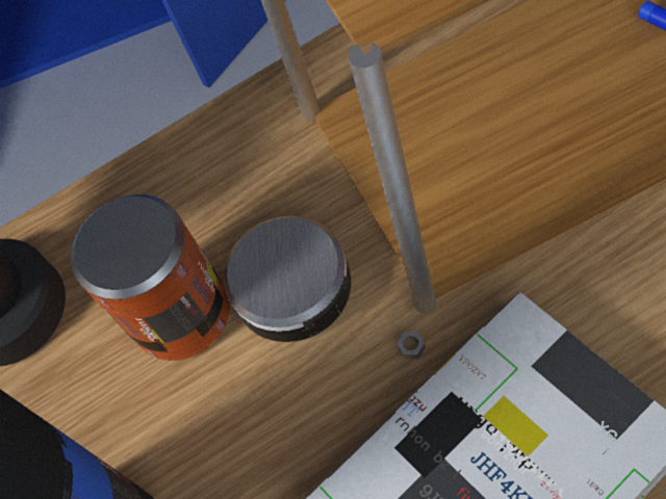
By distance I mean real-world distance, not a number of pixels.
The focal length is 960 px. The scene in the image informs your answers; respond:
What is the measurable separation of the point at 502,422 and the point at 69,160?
50.12 inches

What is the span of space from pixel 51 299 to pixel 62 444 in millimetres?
217

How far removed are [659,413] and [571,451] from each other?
2.19 inches

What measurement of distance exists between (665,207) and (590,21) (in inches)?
6.69

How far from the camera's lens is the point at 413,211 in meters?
0.540

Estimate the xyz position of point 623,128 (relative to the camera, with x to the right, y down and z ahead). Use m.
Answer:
(0.208, -0.087, 0.686)

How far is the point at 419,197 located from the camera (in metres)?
0.691

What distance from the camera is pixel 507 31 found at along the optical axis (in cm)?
74.7

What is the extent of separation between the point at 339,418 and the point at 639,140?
0.947ft

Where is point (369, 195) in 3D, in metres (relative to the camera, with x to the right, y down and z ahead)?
(0.027, -0.039, 0.699)

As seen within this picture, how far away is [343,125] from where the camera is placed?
2.407ft

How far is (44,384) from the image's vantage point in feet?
2.238

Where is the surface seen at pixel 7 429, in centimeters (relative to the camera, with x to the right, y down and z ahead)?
(-14.5, 8.1, 42.8)

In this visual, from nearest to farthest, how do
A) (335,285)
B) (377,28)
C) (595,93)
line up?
(377,28) → (335,285) → (595,93)

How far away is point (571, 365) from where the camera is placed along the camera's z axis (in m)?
0.579

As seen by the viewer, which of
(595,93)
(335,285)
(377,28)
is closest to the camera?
(377,28)

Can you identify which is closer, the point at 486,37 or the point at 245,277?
the point at 245,277

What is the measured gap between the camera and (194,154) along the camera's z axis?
75.4 cm

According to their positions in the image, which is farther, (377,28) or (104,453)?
(104,453)

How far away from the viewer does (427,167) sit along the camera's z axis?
0.701m

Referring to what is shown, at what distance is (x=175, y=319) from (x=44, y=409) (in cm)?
13.3

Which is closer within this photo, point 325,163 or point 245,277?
point 245,277

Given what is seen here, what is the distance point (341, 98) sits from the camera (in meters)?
0.746
